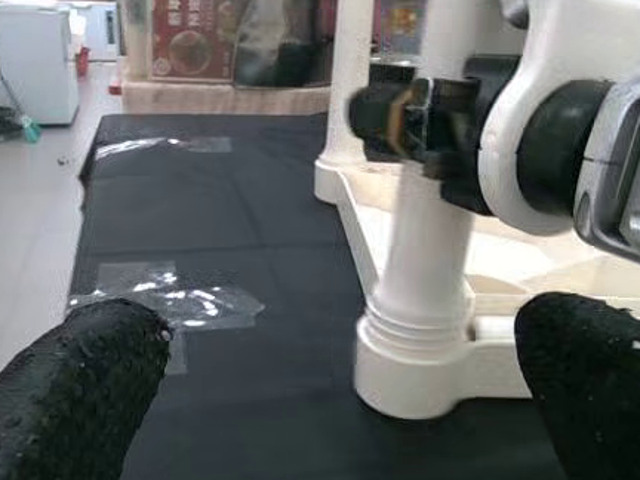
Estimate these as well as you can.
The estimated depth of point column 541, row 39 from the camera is eight inches.
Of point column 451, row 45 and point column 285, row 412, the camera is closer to point column 451, row 45.
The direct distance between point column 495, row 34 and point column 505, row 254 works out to twelve inches.
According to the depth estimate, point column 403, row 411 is twelve inches from the camera.
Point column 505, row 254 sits twenty-one inches from the camera.
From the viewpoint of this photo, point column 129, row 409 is three inches away.
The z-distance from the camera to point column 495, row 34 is ten inches.
